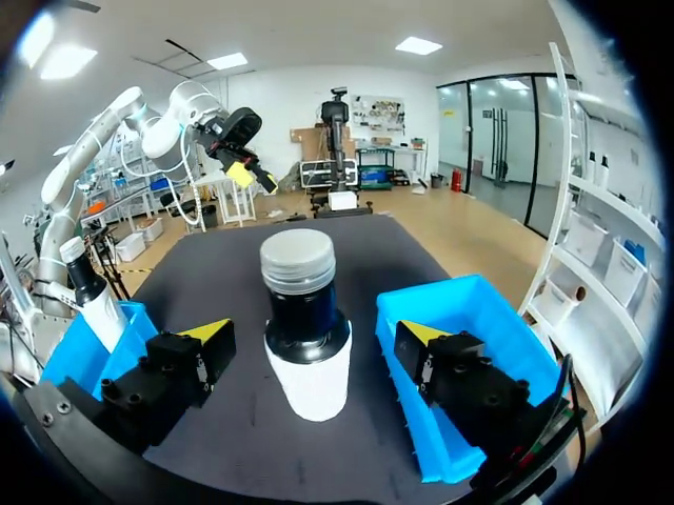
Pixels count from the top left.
the depth at pixel (x=476, y=124)? I need it in metres. -> 2.92
So how far away from us is the bottle near (x=303, y=327) in this picture? I need it in metres. -> 0.12
ok so pixel (x=429, y=130) and pixel (x=382, y=379), which one is further away from the camera in this shot -> pixel (x=429, y=130)
